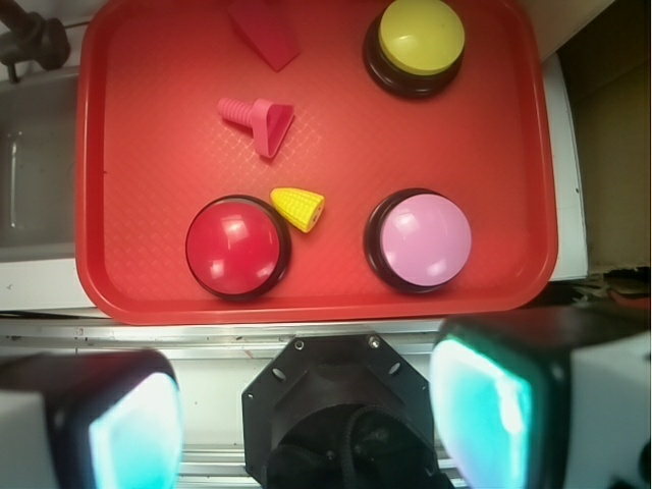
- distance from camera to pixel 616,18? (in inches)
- 10.2 in
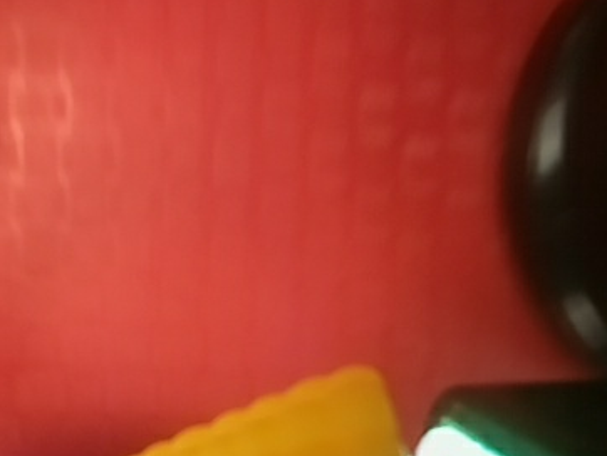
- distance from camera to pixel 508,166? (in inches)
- 4.1 in
